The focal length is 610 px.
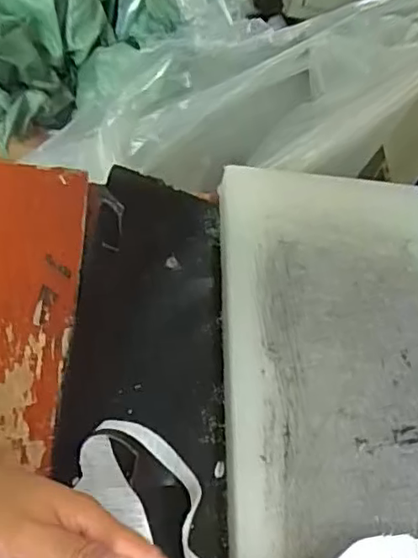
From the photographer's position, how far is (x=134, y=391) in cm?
50.8

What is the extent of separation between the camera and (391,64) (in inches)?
23.67

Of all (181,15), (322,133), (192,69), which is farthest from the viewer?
(181,15)

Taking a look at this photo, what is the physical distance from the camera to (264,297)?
21.73 inches

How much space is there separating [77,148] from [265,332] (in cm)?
42.3

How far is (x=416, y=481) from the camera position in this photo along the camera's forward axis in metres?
0.470

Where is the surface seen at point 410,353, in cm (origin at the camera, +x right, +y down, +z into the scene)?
(17.5, 6.6, 53.8)

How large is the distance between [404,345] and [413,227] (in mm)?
138

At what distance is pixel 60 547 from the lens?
27.7cm

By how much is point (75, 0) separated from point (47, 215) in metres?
0.689

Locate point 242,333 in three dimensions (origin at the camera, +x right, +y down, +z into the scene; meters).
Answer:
(0.028, 0.047, 0.521)

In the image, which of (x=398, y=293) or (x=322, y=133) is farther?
(x=322, y=133)

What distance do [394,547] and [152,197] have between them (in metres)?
0.369

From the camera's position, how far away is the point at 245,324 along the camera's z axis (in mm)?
528

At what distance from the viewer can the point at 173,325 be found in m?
0.553

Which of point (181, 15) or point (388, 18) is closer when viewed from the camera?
point (388, 18)

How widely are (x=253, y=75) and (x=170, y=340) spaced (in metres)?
0.331

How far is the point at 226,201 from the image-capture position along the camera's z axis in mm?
607

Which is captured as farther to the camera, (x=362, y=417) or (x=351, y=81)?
(x=351, y=81)

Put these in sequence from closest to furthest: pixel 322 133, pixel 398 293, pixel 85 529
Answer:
pixel 85 529 → pixel 398 293 → pixel 322 133

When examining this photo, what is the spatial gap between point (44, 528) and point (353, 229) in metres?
0.422

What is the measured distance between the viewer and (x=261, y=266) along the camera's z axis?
571 mm

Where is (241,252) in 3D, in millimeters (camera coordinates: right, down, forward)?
(30, -22, 571)
